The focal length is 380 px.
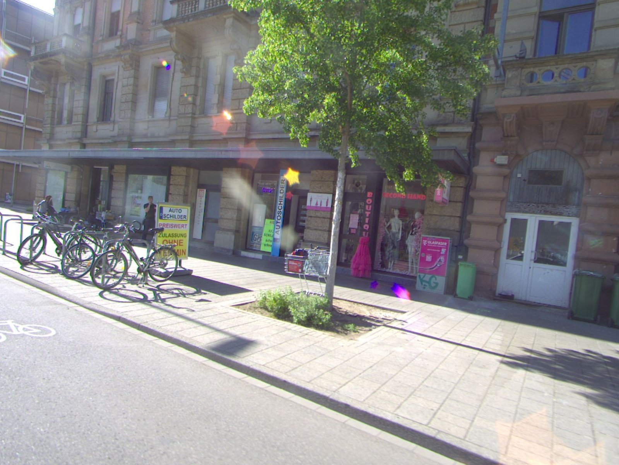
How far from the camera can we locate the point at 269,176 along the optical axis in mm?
16472

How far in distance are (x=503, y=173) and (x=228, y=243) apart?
944 centimetres

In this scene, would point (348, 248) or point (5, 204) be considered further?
point (5, 204)

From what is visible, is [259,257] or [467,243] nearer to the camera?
[467,243]

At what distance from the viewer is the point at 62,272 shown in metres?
7.66

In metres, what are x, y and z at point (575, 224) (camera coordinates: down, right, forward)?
(-0.19, 6.31, 8.72)

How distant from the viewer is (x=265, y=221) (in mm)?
14295

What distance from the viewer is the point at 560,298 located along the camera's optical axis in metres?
8.81

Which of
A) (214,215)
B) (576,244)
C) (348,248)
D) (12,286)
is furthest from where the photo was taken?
(214,215)

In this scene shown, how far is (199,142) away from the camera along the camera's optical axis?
15.8m

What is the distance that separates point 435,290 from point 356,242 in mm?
4182

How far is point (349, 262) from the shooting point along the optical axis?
13901 mm

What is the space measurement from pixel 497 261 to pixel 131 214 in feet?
51.5

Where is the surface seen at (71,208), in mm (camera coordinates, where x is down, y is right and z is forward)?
(-1158, -12228, 20433)

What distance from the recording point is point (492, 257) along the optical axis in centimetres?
942

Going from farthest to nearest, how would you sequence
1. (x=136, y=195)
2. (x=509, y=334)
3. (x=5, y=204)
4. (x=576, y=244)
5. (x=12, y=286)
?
(x=5, y=204) → (x=136, y=195) → (x=576, y=244) → (x=12, y=286) → (x=509, y=334)

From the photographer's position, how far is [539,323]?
23.9 ft

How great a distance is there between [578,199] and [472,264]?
9.27ft

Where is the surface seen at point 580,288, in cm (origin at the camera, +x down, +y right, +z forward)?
(114, 575, 776)

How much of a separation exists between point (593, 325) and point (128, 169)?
18.2 metres

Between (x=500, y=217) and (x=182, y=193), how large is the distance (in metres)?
12.0

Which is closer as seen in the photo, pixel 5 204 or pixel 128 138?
pixel 128 138

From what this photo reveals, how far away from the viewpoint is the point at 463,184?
9.91 m
